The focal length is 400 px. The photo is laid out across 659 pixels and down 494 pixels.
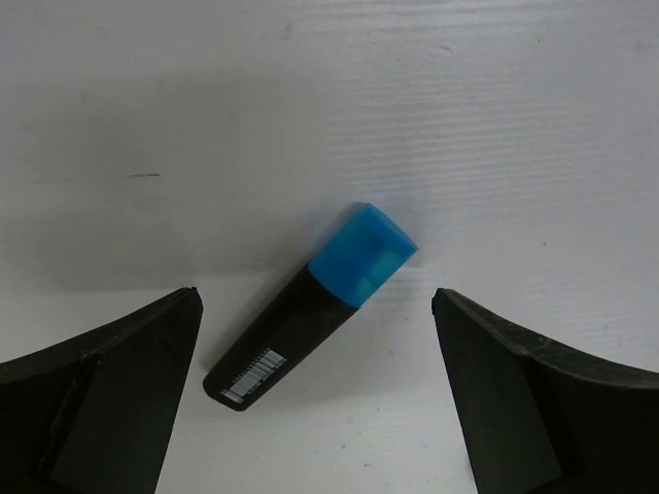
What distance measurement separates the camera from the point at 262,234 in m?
0.15

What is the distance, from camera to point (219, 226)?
0.15m

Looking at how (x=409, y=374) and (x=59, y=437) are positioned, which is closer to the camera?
(x=59, y=437)

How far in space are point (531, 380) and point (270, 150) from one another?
4.09 inches

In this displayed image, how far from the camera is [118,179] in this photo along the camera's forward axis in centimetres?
13.8

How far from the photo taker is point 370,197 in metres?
0.15

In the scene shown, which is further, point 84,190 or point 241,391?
point 241,391

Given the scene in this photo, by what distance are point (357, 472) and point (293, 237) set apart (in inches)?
5.50

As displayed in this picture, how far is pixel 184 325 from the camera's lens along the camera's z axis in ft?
0.44

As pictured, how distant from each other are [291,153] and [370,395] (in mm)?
118

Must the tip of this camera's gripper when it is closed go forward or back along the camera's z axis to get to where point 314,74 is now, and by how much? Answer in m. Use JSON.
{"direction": "back", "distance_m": 0.020}

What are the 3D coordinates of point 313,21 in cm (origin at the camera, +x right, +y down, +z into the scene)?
(-0.6, -7.1, 12.3)

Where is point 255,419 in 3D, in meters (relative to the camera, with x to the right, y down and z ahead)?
(-0.036, 0.079, 0.190)

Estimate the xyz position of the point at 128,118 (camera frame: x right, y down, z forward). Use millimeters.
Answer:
(-66, -44, 130)

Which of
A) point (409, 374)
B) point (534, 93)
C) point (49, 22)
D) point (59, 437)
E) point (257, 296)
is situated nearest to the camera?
point (59, 437)

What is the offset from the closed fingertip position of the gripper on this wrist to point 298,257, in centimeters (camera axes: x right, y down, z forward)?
(-0.7, -1.4, 0.7)

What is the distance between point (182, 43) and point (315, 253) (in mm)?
83

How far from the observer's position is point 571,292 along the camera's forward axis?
175 millimetres

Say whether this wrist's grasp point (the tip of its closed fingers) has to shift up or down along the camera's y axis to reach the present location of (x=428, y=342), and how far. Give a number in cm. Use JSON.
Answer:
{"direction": "down", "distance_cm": 2.4}

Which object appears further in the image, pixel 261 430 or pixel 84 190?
pixel 261 430

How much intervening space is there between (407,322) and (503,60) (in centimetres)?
10.6

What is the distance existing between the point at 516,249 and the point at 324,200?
3.19 inches

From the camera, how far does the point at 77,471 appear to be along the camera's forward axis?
0.261 ft

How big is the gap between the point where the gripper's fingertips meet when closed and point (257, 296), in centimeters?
2.7

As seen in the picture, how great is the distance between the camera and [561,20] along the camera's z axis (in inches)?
5.05

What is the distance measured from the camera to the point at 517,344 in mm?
90

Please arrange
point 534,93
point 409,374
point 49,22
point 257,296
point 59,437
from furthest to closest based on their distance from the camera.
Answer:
point 409,374 > point 257,296 > point 534,93 > point 49,22 > point 59,437
